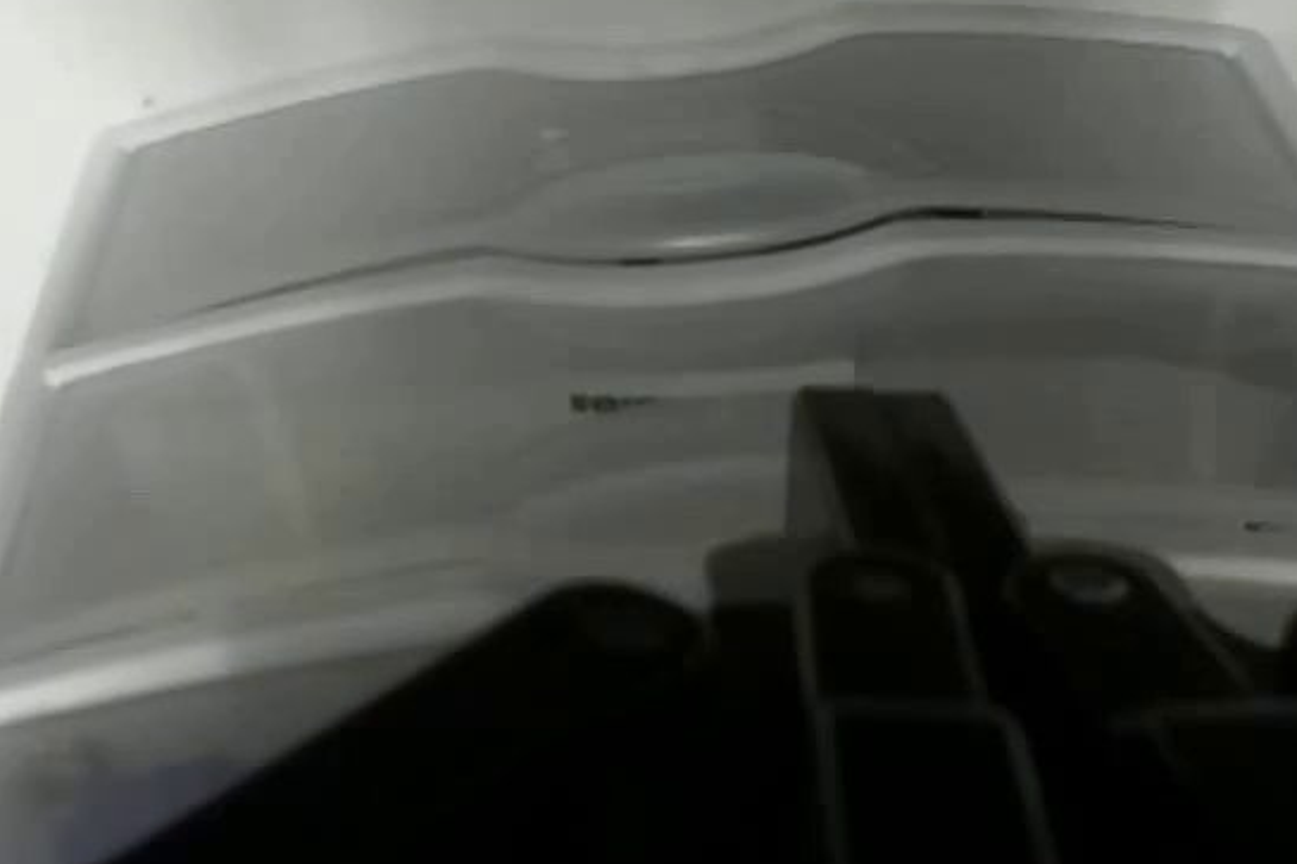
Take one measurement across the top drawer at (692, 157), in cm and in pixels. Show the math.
Real size ≈ 16.2 cm
Edges: (102, 207), (1271, 110)
Apparent size = √((1271 - 102)² + (207 - 110)²) = 1173 px
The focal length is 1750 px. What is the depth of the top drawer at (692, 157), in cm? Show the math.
Distance from the camera = focal length · real size / apparent size = 1750 · 16.2 / 1173 = 24.2 cm
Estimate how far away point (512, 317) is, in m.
0.208
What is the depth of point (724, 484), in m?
0.182
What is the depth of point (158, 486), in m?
0.192
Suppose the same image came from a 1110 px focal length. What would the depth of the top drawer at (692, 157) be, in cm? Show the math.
Distance from the camera = focal length · real size / apparent size = 1110 · 16.2 / 1173 = 15.3 cm
